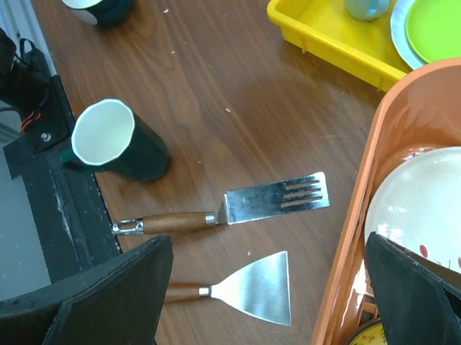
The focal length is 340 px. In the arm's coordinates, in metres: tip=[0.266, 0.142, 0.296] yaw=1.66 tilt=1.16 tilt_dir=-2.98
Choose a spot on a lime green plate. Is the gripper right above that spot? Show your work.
Lime green plate: pixel (450, 23)
Where the gripper would land: (309, 277)
Error right in the image ≈ 0.193 m
Error up in the image ≈ 0.309 m
Image right, in the arm's axes = (cos(yaw), sin(yaw)) = (cos(1.66), sin(1.66)) = (-0.089, 0.996)
Image up, in the arm's axes = (-sin(yaw), cos(yaw)) = (-0.996, -0.089)
Move = error right × image right + error up × image up = 0.193 × (-0.089, 0.996) + 0.309 × (-0.996, -0.089) = (-0.325, 0.165) m
Goal = tip + move = (0.266, 0.142) + (-0.325, 0.165) = (-0.059, 0.307) m
Distance to move = √((-0.325)² + 0.165²) = 0.364 m
Lined up (within 0.02 m)? 0.364 ≥ 0.02, so no
